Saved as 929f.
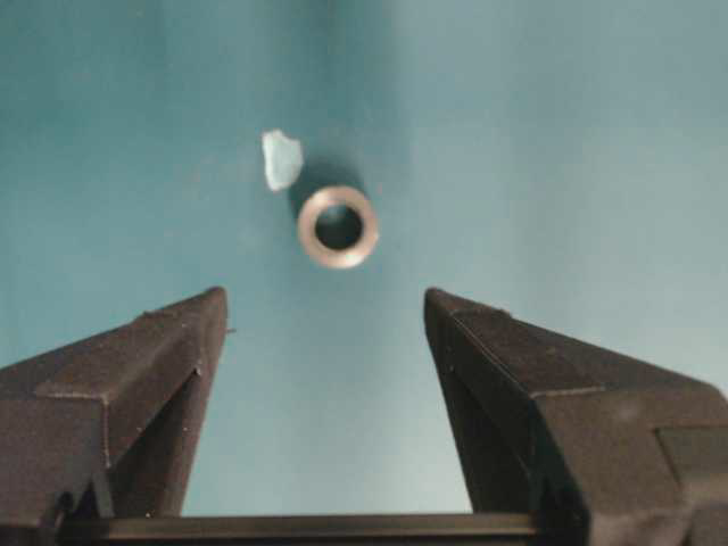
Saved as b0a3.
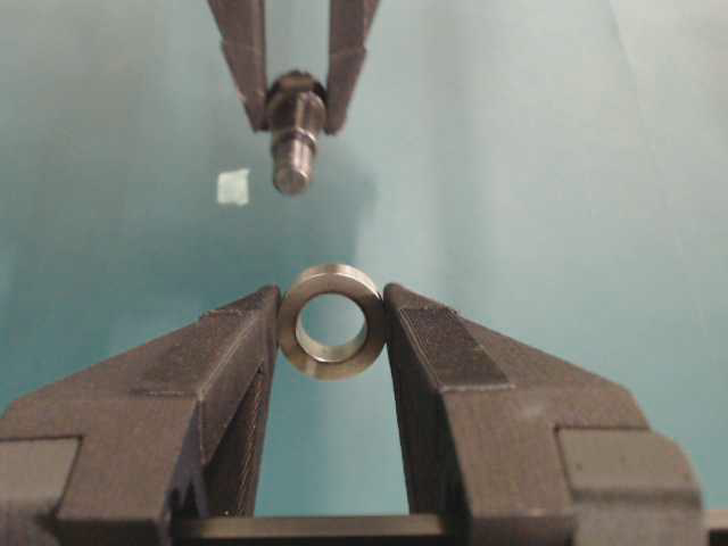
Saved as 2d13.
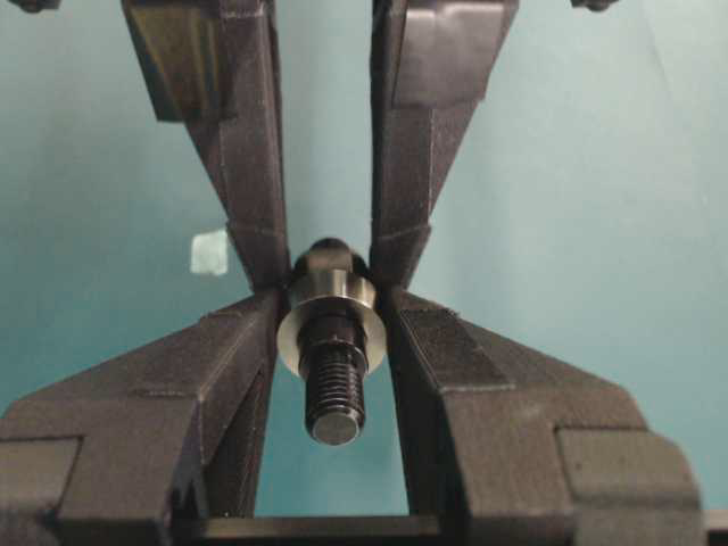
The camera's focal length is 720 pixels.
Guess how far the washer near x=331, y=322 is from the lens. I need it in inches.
Approximately 5.7 inches.
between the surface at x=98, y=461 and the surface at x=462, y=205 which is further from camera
It's the surface at x=462, y=205.
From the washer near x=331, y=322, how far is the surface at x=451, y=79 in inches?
Just about 2.3 inches.
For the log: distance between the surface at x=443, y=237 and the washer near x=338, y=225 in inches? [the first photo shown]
Somewhere around 1.4 inches.
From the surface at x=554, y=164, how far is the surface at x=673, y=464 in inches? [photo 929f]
They're about 7.0 inches apart.
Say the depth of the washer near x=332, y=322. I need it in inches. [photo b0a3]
Roughly 10.3 inches.
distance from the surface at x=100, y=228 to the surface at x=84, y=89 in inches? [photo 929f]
Somewhere around 1.8 inches.
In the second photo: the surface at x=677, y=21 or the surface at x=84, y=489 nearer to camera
That's the surface at x=84, y=489.
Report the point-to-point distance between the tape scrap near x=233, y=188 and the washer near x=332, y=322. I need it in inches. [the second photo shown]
Close to 2.7 inches.
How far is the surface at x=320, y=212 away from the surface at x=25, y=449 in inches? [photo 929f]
Just about 6.7 inches.
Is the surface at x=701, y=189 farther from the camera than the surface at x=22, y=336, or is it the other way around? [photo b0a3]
The surface at x=701, y=189 is farther.
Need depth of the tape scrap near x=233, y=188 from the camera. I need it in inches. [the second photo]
11.2 inches.
